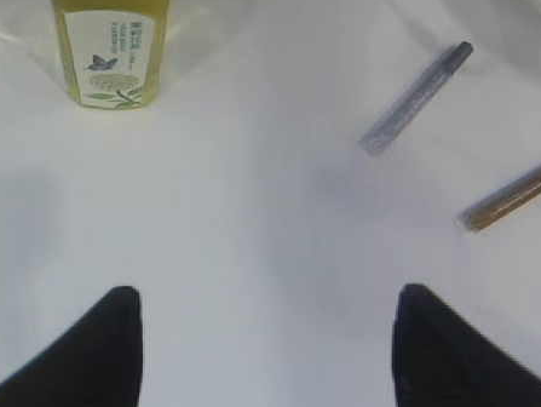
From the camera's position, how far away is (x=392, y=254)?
1.394 ft

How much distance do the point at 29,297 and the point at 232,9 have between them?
0.25 meters

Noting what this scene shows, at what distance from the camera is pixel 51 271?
36.7 cm

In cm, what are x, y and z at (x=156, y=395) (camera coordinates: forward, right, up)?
(36.6, -6.9, -11.5)

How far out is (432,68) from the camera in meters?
0.47

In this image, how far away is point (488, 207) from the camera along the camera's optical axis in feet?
1.46

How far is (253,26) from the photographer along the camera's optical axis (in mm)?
443

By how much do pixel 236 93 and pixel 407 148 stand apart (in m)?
0.14

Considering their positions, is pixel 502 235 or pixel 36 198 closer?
pixel 36 198

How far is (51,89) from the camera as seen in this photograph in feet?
1.29

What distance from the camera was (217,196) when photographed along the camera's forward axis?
40.4cm

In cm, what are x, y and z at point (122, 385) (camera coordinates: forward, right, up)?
(10.6, -2.6, -3.2)

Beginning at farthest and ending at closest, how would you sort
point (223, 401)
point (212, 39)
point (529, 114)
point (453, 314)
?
point (529, 114), point (212, 39), point (223, 401), point (453, 314)

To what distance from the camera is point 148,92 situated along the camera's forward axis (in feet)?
1.26

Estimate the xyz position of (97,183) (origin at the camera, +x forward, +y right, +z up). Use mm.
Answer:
(386, -113, 13)

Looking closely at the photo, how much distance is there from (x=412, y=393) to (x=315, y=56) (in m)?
0.37

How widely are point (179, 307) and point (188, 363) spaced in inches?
1.36

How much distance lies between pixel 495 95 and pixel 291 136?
0.584 feet

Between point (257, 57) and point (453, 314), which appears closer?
point (453, 314)

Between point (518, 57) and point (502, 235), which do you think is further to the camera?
point (518, 57)

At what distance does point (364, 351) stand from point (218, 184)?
148mm

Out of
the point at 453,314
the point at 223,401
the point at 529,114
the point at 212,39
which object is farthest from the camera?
the point at 529,114

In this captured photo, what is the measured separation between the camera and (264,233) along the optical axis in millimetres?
406
